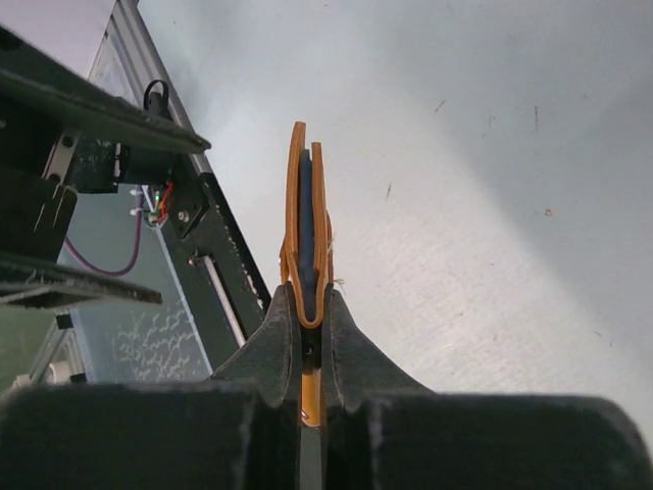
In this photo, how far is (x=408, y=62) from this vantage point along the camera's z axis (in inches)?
12.86

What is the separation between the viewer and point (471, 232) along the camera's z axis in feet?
0.975

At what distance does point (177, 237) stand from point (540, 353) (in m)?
0.424

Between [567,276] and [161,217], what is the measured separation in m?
0.467

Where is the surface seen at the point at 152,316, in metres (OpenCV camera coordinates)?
(-0.239, 0.099, 0.596)

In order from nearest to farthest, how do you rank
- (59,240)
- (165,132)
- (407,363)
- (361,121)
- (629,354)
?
(165,132) < (59,240) < (629,354) < (407,363) < (361,121)

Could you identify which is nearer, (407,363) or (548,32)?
(548,32)

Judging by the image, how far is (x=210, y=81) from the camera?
49.9 cm

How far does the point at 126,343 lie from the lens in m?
0.656

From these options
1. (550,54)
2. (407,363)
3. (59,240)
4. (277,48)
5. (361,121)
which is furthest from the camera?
(277,48)

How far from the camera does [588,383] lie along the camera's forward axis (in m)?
0.252

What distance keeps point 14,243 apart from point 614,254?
30.3cm

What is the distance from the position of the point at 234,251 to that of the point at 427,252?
9.07 inches

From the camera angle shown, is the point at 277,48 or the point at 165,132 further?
the point at 277,48

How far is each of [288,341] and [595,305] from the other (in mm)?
223

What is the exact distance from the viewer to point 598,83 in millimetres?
246

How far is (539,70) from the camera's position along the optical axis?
266 millimetres

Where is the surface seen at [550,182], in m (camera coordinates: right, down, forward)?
(0.133, -0.037, 0.264)

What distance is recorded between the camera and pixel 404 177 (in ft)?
1.087

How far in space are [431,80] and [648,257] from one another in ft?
0.579

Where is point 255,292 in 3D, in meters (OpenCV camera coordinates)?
(-0.073, 0.049, 0.450)

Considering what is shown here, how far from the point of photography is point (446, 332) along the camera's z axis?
1.020 ft
